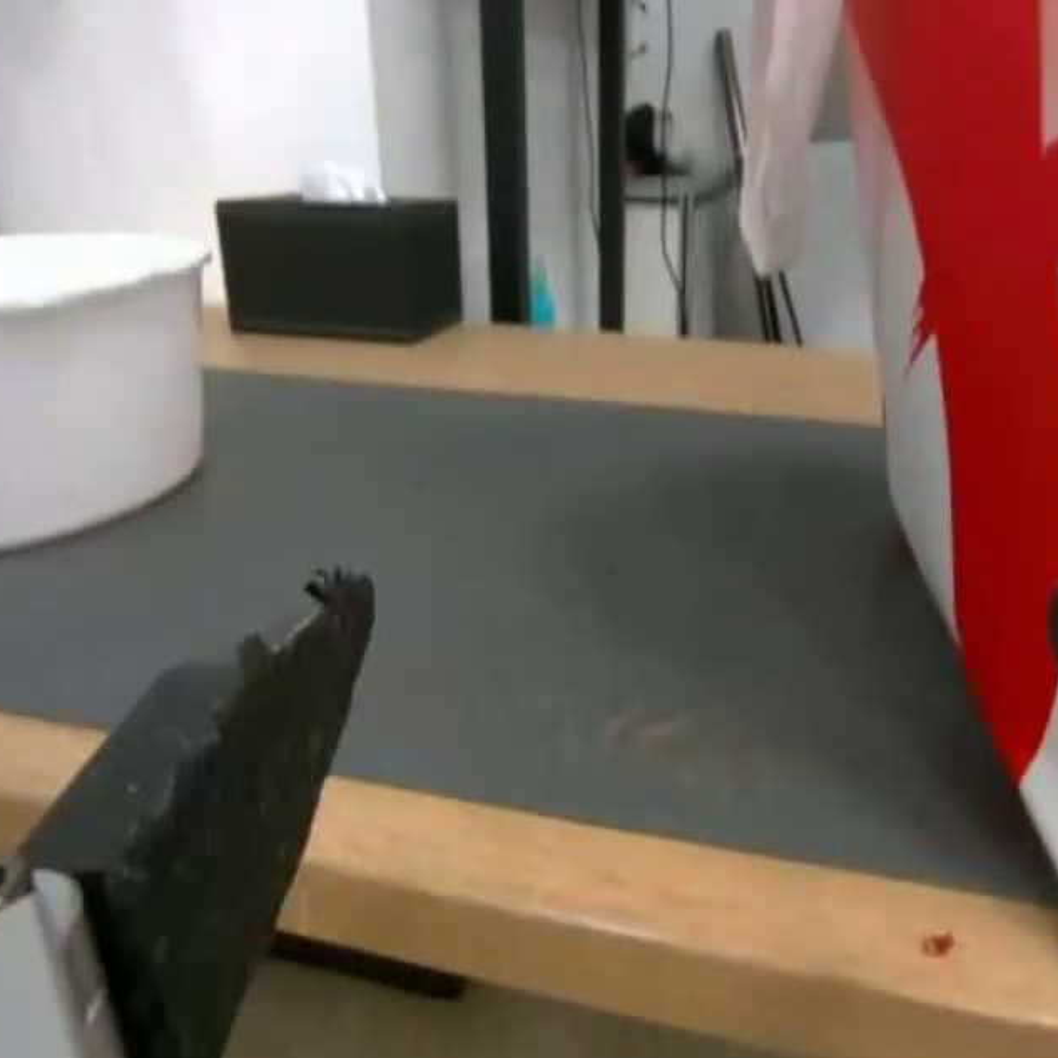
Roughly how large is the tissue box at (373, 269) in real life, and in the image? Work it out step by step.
True size ≈ 22.8 cm
Edge pixels: (223, 266), (460, 271)
Size in pixels = √((460 − 223)² + (271 − 266)²) = 237 px
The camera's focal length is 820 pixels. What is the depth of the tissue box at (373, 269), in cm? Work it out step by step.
Distance from the camera = focal length × true size ÷ size in pixels = 820 × 22.8 ÷ 237 = 78.9 cm
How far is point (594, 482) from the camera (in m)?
0.487
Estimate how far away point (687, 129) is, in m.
2.417
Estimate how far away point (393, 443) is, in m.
0.536
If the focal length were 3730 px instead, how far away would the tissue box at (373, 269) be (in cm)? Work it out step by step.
Distance from the camera = focal length × true size ÷ size in pixels = 3730 × 22.8 ÷ 237 = 358.8 cm
